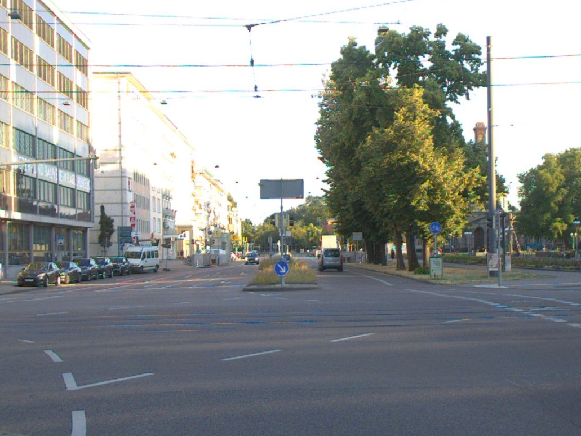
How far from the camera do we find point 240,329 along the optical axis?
17947 millimetres

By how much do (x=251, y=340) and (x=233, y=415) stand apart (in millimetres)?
6700

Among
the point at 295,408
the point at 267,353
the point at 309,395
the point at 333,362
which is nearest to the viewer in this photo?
the point at 295,408

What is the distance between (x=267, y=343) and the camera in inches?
597

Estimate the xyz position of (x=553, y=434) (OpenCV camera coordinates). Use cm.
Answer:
(229, 179, 782)

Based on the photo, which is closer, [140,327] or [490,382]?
[490,382]

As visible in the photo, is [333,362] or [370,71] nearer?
[333,362]

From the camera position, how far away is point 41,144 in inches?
3085

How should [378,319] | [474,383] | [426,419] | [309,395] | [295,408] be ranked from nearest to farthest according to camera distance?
[426,419], [295,408], [309,395], [474,383], [378,319]

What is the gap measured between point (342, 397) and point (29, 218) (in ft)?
218

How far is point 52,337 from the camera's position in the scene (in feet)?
55.5

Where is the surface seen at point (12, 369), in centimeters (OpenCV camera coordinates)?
(-379, 198, 1244)

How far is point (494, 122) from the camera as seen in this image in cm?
4830

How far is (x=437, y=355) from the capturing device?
13342mm

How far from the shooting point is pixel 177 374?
37.7 ft

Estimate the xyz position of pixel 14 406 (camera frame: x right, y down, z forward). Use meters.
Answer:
(-2.84, 1.86, 9.39)

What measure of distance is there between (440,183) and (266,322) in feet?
113

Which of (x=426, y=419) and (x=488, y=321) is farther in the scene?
(x=488, y=321)

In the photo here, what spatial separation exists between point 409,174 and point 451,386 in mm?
45672

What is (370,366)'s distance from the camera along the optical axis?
12265 millimetres

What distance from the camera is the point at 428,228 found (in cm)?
5377

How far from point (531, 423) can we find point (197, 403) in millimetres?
3380

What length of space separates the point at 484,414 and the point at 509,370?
10.5 ft
